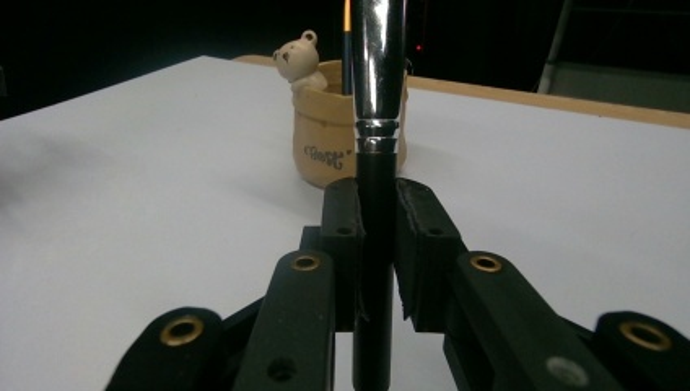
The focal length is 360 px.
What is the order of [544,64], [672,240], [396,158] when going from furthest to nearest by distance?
[544,64]
[672,240]
[396,158]

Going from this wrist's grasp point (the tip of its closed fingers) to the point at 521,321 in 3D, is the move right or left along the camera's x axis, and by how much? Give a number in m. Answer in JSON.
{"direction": "right", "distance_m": 0.018}

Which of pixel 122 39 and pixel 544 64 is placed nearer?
pixel 122 39

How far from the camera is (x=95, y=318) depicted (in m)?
0.186

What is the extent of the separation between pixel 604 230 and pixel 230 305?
21.9cm

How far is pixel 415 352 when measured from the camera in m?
0.157

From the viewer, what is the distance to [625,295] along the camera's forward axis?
171 mm

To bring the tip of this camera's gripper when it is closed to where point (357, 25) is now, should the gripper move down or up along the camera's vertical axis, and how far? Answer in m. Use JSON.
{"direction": "up", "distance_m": 0.045}

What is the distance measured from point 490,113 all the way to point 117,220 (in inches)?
13.52

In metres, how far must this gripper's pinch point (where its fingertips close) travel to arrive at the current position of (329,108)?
0.121

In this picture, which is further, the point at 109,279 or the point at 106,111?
the point at 106,111

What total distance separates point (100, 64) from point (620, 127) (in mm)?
1270

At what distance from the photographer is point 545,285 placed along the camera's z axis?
7.09 inches

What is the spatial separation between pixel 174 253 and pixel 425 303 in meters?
0.192

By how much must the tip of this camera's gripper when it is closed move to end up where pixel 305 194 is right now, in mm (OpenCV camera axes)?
(-38, -7, 151)

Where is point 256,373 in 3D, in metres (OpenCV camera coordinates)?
(-0.011, 0.023, 0.045)

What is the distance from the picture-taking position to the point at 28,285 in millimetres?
209

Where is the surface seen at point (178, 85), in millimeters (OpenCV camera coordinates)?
(-234, -154, 496)

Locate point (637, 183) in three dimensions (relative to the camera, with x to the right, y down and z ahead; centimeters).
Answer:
(20.3, -0.8, 24.3)

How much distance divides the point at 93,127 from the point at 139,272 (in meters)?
0.274

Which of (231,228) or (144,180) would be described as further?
(144,180)

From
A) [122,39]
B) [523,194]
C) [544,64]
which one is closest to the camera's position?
[523,194]

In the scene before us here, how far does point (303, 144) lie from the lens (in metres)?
0.246

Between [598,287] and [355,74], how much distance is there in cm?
17.3

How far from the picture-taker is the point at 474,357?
0.213 feet

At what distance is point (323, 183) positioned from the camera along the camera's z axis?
0.841ft

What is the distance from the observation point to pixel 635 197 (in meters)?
0.230
